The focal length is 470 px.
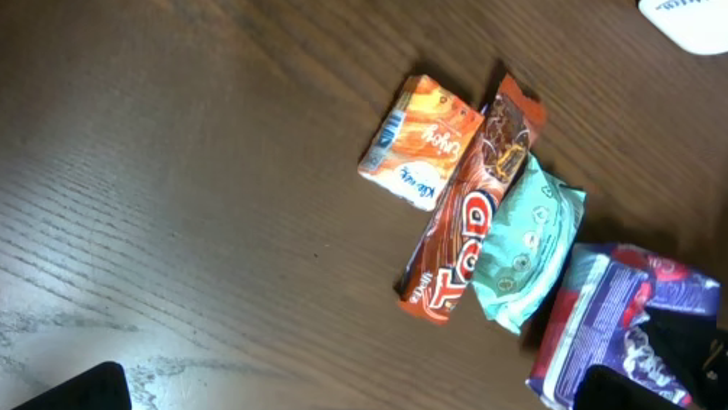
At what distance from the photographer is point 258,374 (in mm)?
326

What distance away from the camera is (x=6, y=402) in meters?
0.274

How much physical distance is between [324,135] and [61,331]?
0.203 m

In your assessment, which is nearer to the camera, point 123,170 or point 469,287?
point 123,170

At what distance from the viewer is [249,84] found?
286 mm

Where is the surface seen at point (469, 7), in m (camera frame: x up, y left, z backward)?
(0.132, -0.071, -0.323)

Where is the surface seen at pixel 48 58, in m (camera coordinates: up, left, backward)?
(0.079, 0.170, -0.249)

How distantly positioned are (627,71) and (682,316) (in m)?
0.194

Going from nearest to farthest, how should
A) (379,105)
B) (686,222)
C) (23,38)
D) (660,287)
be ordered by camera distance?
(23,38) → (379,105) → (660,287) → (686,222)

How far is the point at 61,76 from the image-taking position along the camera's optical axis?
253 mm

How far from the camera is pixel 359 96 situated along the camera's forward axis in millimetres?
310

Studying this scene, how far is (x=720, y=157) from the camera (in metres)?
0.430

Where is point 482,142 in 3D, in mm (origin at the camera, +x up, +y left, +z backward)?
(41, -79, -317)

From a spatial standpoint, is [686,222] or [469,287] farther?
[686,222]

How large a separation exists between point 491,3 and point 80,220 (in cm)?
29.8

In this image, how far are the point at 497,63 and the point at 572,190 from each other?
0.112 meters

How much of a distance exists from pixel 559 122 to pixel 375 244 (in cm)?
17.0

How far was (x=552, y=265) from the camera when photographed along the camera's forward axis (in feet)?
1.101

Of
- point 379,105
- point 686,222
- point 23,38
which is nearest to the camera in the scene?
point 23,38

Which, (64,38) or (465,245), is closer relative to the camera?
(64,38)

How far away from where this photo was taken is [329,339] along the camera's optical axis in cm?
33.8

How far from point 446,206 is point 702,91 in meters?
0.256

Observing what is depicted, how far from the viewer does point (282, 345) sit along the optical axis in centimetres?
32.7
